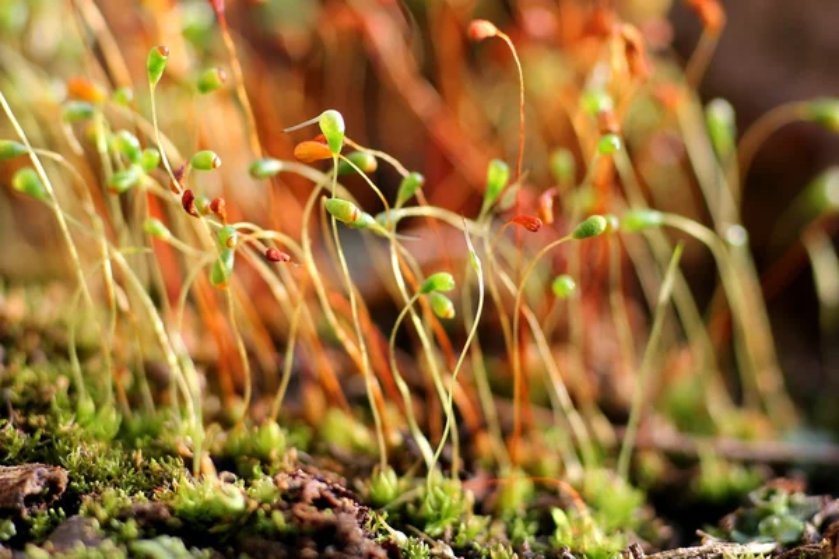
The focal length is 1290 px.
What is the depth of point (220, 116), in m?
0.068
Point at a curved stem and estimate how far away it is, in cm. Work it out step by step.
Pixel: (648, 364)
Edge pixels: (620, 475), (676, 246)
Size in pixels = √((676 − 620)² + (475 − 246)²) = 236 px
Actual size ≈ 1.1 cm
Depth = focal length × actual size / size in pixels = 1290 × 1.1 / 236 = 6.0 cm
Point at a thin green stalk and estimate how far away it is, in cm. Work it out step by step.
Pixel: (357, 326)
Edge pixels: (334, 155), (382, 468)
Size in pixels = √((382 − 334)² + (468 − 155)²) = 317 px
Actual size ≈ 1.3 cm
Depth = focal length × actual size / size in pixels = 1290 × 1.3 / 317 = 5.3 cm
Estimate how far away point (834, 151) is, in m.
0.079
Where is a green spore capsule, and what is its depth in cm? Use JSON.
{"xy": [722, 126], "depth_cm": 5.9}
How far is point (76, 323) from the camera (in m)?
0.062
